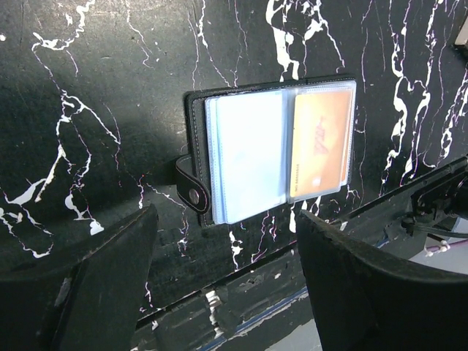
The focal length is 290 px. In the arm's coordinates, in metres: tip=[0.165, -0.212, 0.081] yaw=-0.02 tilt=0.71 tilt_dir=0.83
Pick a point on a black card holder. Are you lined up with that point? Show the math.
Black card holder: at (192, 166)
Spot straight below the gripper: (208, 199)
Error right in the picture ≈ 0.010 m, after correcting for the viewing angle (in raw pixels, the point is left of the landing spot)
Error up in the picture ≈ 0.005 m
Picture right, in the arm's axes = (cos(yaw), sin(yaw)) = (cos(-0.02), sin(-0.02)) = (1.000, -0.020)
Picture up, in the arm's axes = (-sin(yaw), cos(yaw)) = (0.020, 1.000)
Move = error right * picture right + error up * picture up = 0.010 * (1.000, -0.020) + 0.005 * (0.020, 1.000) = (0.010, 0.005) m
New position = tip + move = (0.165, -0.212) + (0.010, 0.005) = (0.175, -0.207) m
Distance to move = sqrt(0.010^2 + 0.005^2) = 0.011 m
Lined up (within 0.02 m)? 0.011 < 0.02, so yes
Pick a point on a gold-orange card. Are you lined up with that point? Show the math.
Gold-orange card: at (322, 112)
Spot straight below the gripper: (208, 199)
Error right in the picture ≈ 0.118 m
Error up in the picture ≈ 0.037 m
Picture right, in the arm's axes = (cos(yaw), sin(yaw)) = (cos(-0.02), sin(-0.02)) = (1.000, -0.020)
Picture up, in the arm's axes = (-sin(yaw), cos(yaw)) = (0.020, 1.000)
Move = error right * picture right + error up * picture up = 0.118 * (1.000, -0.020) + 0.037 * (0.020, 1.000) = (0.119, 0.035) m
New position = tip + move = (0.165, -0.212) + (0.119, 0.035) = (0.284, -0.177) m
Distance to move = sqrt(0.119^2 + 0.035^2) = 0.124 m
Lined up (within 0.02 m)? 0.124 >= 0.02, so no
